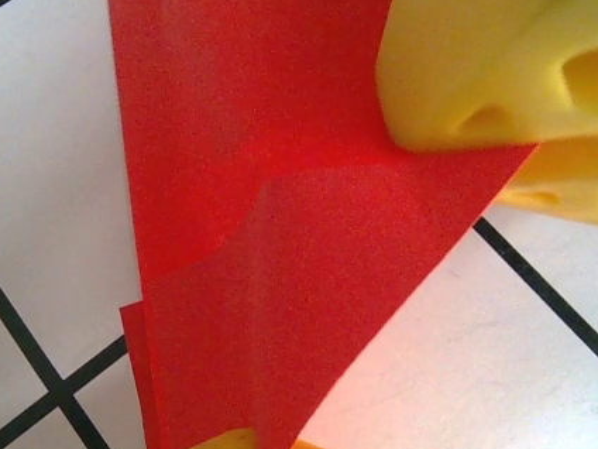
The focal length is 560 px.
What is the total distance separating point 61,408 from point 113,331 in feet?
0.066

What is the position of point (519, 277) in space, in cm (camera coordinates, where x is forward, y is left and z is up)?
(13.3, -5.1, -1.2)

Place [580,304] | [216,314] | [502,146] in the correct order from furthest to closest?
1. [580,304]
2. [216,314]
3. [502,146]

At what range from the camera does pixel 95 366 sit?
0.120 m

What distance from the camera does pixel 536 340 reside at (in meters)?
0.128

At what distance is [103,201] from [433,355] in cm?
8.5

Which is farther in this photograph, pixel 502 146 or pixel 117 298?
pixel 117 298

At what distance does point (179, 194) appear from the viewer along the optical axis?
12.9cm

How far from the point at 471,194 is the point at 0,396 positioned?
0.106 m

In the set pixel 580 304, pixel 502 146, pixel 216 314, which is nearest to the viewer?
pixel 502 146

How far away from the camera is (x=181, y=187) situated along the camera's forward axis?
5.09 inches

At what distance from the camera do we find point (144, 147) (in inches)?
5.40

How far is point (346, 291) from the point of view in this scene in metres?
0.082

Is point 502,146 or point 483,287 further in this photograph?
point 483,287

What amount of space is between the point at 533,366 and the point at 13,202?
0.418ft

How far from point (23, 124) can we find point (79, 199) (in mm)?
27

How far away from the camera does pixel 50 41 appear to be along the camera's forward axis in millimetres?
148

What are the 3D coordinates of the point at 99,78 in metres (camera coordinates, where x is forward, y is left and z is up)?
(0.145, 0.053, 0.038)

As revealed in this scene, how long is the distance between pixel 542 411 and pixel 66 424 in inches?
4.07

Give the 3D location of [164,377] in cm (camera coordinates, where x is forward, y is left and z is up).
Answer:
(11.7, 2.9, -3.3)

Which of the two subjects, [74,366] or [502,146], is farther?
[74,366]

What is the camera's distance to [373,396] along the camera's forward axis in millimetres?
122

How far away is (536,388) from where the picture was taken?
12.5cm
